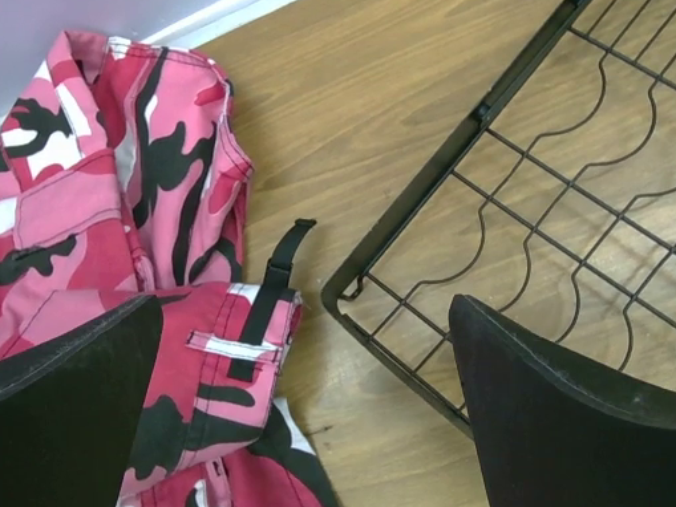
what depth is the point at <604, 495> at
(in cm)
~7.0 centimetres
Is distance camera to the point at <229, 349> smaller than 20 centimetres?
no
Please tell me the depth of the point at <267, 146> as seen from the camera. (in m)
~0.410 metres
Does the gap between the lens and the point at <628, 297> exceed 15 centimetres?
yes
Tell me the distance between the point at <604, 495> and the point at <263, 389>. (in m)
~0.258 metres
